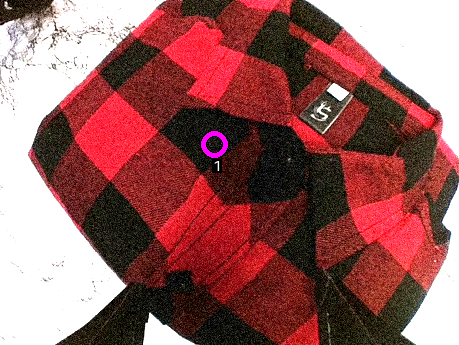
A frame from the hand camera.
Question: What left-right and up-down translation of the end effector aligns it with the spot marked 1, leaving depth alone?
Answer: 0.5 cm to the left, then 4.5 cm up

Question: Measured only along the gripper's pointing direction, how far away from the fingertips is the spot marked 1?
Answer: about 5.6 cm

